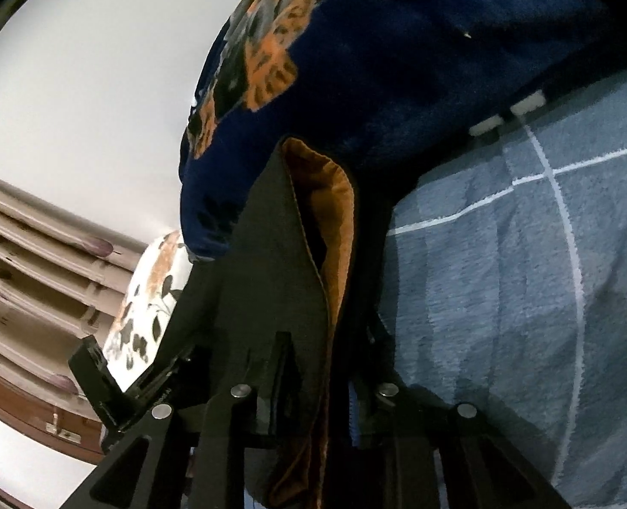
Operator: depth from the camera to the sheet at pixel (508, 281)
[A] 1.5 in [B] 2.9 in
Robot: [B] 2.9 in
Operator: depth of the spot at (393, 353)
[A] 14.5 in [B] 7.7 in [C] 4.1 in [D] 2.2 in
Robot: [C] 4.1 in
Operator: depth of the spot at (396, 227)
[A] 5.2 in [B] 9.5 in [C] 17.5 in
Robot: [A] 5.2 in
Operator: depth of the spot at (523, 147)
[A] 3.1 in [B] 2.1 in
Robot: [A] 3.1 in
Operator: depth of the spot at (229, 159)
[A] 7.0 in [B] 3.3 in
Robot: [A] 7.0 in
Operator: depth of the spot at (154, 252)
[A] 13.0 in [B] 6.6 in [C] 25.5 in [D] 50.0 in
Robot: [C] 25.5 in
